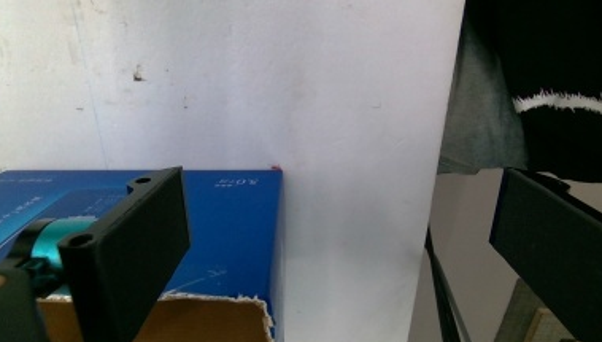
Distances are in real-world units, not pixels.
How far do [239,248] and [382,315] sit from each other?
25.1 centimetres

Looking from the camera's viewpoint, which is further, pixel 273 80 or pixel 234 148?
pixel 234 148

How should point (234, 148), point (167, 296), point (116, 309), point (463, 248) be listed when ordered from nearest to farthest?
point (116, 309), point (167, 296), point (234, 148), point (463, 248)

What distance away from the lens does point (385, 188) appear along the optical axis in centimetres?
32.1

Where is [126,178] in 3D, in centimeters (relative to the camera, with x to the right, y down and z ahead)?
(-14.6, 0.7, 28.9)

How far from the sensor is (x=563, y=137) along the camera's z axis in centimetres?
35.4

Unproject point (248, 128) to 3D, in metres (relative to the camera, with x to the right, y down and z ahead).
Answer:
(-0.045, -0.037, 0.298)

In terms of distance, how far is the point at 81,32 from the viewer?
0.883 feet

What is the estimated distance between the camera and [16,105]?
0.949 ft

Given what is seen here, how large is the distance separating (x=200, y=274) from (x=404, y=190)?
21.3cm

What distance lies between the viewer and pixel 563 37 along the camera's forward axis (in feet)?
1.03

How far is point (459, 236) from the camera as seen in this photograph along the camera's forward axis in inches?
42.34

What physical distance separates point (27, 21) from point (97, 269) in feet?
0.97

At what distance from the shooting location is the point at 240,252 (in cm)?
19.2

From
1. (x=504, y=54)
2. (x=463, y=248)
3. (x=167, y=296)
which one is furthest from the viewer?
(x=463, y=248)

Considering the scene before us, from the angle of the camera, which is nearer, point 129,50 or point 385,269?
point 129,50

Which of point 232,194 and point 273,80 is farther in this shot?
point 273,80

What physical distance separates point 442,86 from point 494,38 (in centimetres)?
14.3

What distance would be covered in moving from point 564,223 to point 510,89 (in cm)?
34.8

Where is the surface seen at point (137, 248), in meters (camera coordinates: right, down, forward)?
(-0.036, 0.017, 0.075)

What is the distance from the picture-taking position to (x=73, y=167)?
0.31 m

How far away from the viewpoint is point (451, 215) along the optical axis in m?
1.05

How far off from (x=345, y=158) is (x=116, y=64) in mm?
204
